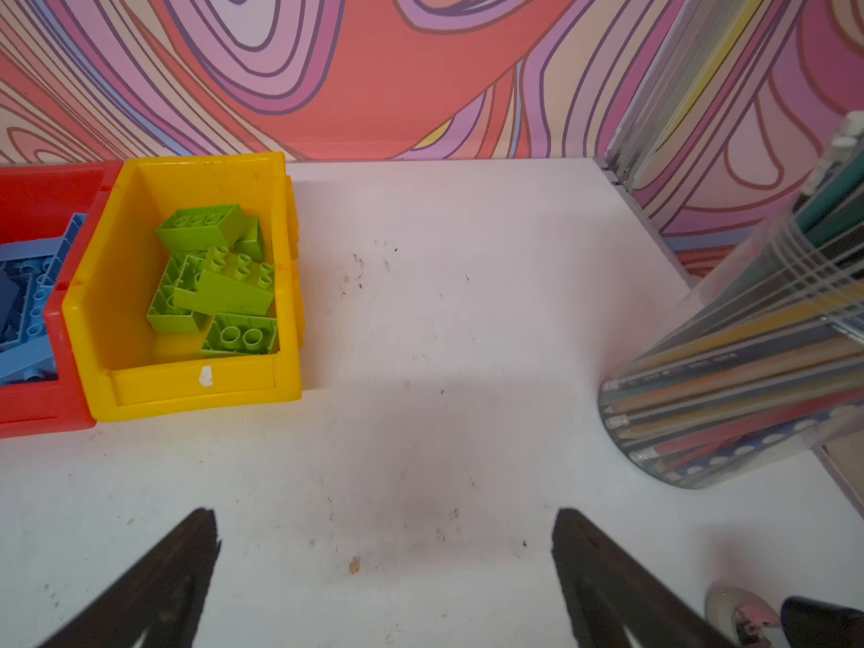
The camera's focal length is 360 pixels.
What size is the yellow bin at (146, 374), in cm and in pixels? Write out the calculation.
Actual size ≈ 18.9 cm
Edges: (172, 157), (191, 410)
Size in pixels = √((191 − 172)² + (410 − 157)²) = 254 px
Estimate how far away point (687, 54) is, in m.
0.402
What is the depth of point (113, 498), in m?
0.214
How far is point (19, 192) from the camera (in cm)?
27.9
